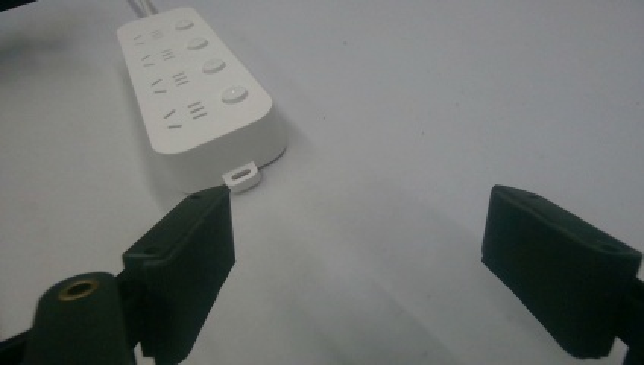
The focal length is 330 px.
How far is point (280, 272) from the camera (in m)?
0.147
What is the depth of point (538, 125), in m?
0.192
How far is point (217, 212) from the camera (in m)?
0.084
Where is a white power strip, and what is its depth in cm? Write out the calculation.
Position in the image: (213, 125)
Opposite edges: (144, 122), (256, 79)
Size in the image = √((256 − 144)² + (122 − 79)²) = 120 px
Physical size ≈ 6.7 cm
Distance = focal length × physical size / size in the image = 330 × 6.7 / 120 = 18.4 cm
